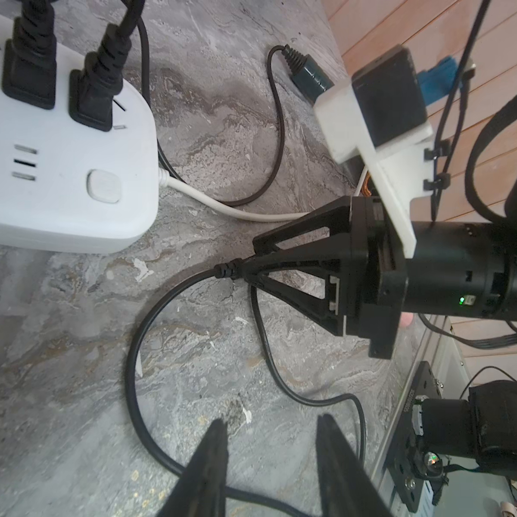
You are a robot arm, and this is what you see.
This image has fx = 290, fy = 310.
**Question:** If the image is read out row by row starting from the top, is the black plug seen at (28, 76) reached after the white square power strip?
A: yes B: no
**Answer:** B

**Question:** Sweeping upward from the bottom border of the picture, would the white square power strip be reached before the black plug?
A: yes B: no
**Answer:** A

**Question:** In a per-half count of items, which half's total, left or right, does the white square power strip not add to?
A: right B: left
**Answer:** A

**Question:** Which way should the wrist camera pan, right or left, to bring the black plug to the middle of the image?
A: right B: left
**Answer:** B

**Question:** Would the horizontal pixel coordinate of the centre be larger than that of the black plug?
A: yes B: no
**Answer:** A

